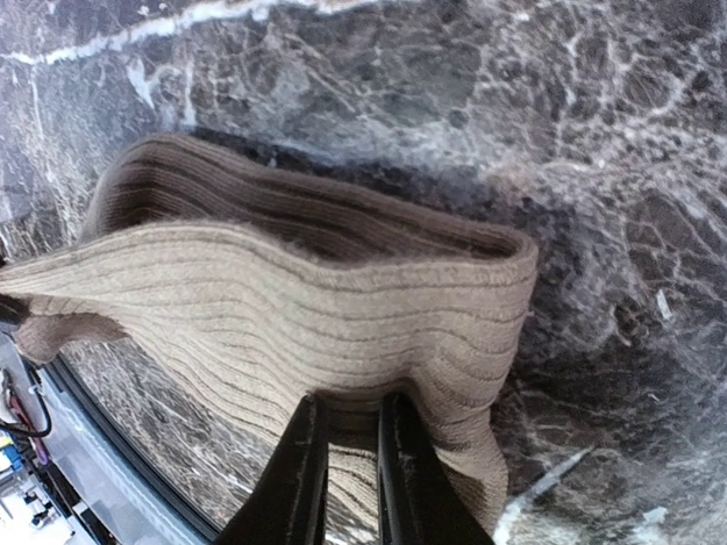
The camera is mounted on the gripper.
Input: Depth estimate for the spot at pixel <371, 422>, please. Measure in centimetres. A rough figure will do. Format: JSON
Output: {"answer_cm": 8}
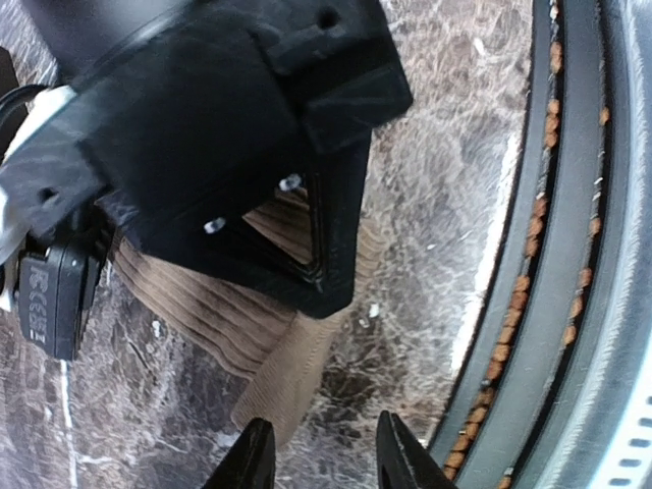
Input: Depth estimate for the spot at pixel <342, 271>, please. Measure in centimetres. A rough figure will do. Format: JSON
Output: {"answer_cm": 11}
